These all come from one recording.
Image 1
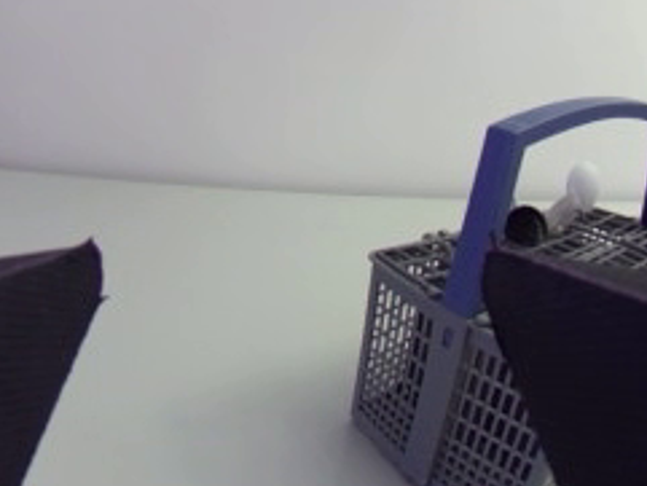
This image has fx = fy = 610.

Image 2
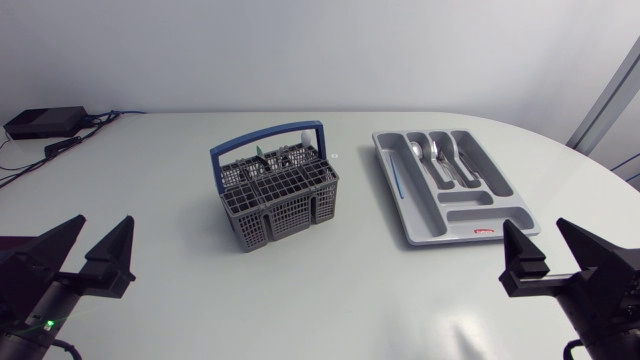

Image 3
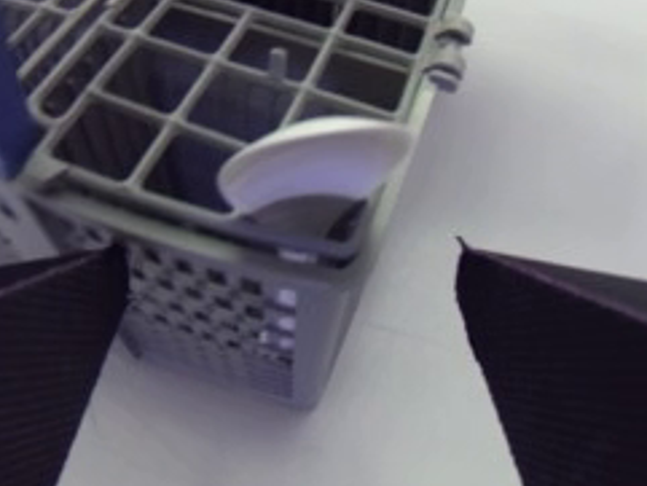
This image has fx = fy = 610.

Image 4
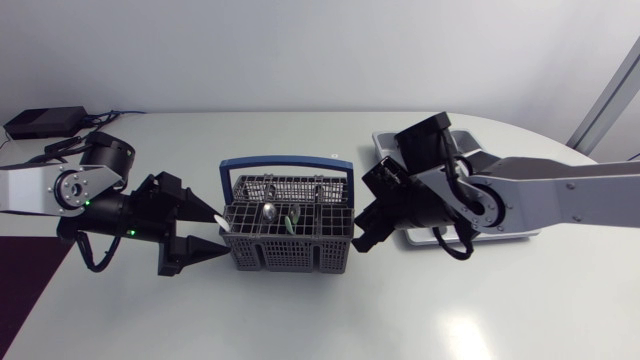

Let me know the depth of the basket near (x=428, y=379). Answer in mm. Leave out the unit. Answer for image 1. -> 303
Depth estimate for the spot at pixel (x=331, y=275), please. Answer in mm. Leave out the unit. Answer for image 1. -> 587
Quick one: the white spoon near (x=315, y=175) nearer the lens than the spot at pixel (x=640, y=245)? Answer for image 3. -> yes
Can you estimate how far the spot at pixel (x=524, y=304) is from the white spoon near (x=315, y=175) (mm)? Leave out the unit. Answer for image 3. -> 37
